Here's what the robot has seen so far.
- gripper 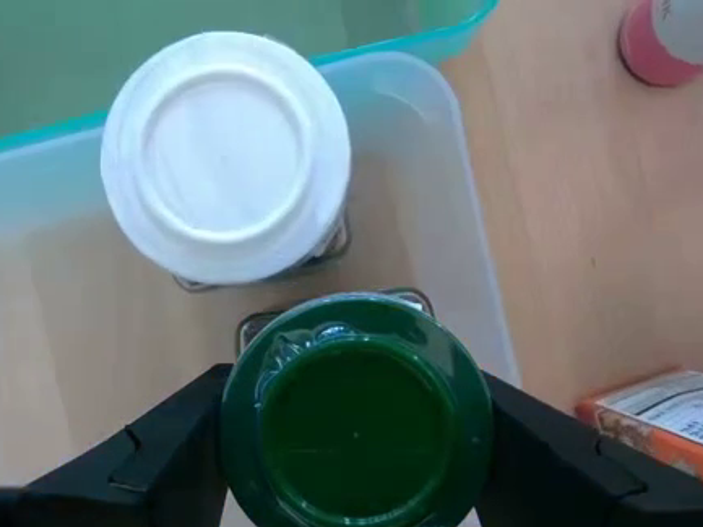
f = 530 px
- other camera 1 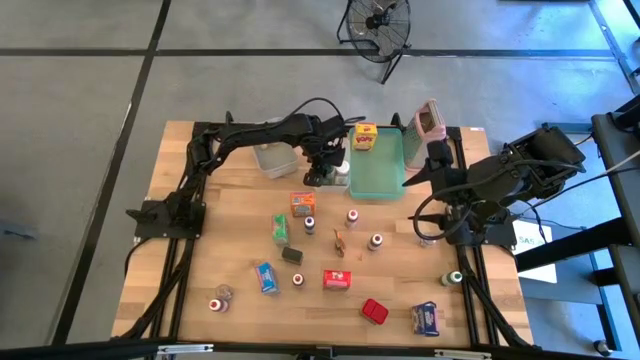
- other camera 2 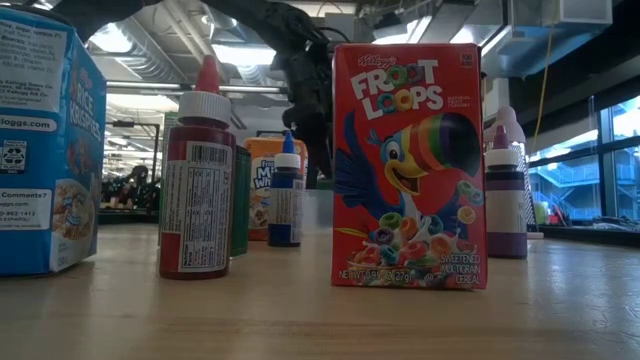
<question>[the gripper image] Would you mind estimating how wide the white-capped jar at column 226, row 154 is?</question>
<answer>About 4.4 cm</answer>
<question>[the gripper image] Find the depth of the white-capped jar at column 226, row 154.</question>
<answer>About 9.1 cm</answer>
